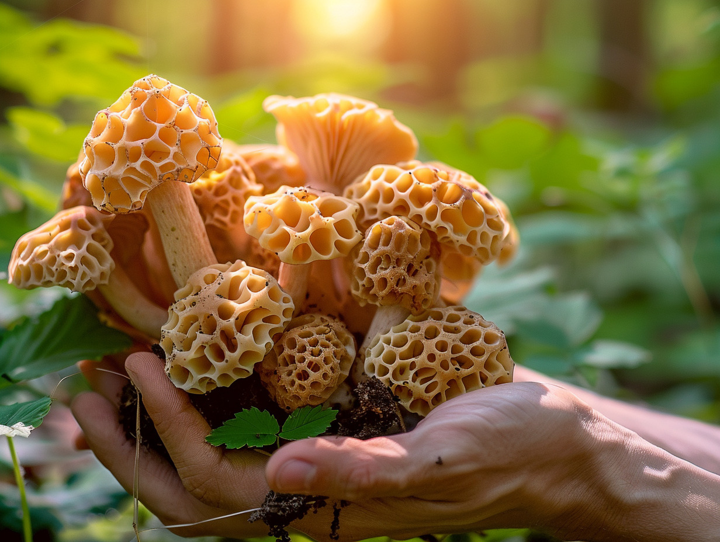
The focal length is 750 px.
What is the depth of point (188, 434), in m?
0.280
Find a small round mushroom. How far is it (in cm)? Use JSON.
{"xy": [155, 164], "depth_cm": 26.5}
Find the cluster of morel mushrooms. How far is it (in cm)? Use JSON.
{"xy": [279, 247], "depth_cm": 27.8}
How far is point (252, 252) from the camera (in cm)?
31.8
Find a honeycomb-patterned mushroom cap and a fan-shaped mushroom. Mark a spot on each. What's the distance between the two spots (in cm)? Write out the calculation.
Honeycomb-patterned mushroom cap: at (433, 206), depth ≈ 28.5 cm
Fan-shaped mushroom: at (339, 136), depth ≈ 32.3 cm
Difference across the image ≈ 5.0 cm
Depth difference = 32.3 - 28.5 = 3.8 cm
Distance = √(difference across the image² + depth difference²) = √(5.0² + 3.8²) = 6.3 cm
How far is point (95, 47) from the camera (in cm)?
42.6
